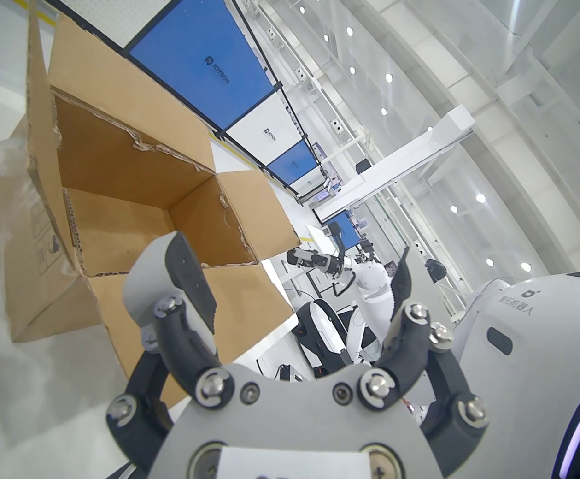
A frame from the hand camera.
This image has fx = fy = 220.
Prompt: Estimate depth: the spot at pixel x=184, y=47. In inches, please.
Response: 81.5 in from the camera.

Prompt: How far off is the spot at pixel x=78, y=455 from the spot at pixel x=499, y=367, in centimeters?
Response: That's roughly 53.0 cm.

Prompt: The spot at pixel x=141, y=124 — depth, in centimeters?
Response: I'd estimate 33.7 cm.

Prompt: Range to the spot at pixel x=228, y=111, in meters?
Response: It's about 3.024 m away.

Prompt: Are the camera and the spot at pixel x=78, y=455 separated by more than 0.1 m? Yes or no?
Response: yes

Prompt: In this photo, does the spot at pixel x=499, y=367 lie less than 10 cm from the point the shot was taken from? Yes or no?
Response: no

